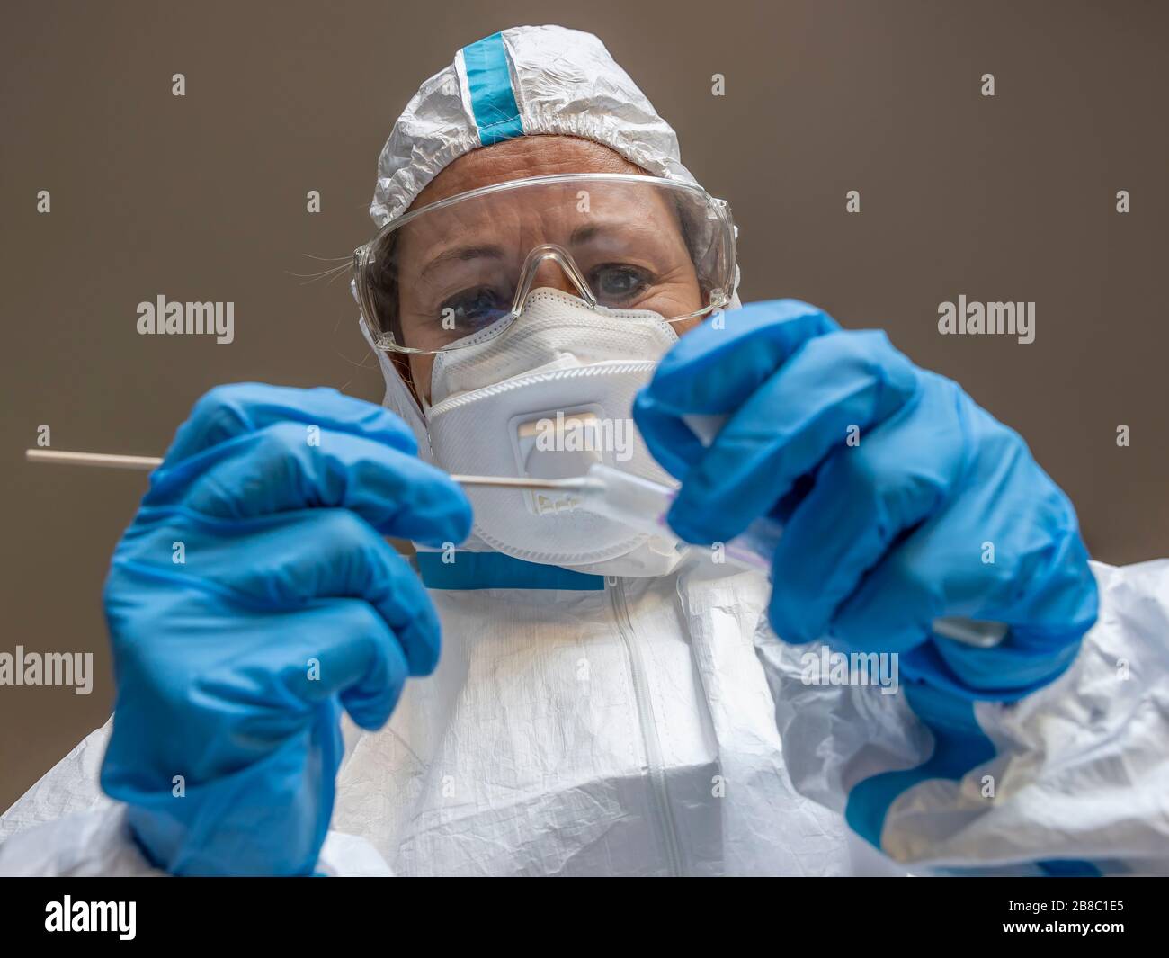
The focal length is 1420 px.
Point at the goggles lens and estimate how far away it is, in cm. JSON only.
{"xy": [545, 248], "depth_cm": 60.2}
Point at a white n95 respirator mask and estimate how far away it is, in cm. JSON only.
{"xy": [552, 428], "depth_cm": 56.7}
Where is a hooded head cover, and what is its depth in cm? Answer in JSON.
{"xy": [510, 111], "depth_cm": 64.0}
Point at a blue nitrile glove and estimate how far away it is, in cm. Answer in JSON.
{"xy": [267, 622], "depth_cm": 43.4}
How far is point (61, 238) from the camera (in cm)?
75.5
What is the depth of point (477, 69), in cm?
65.9
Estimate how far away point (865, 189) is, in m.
0.77
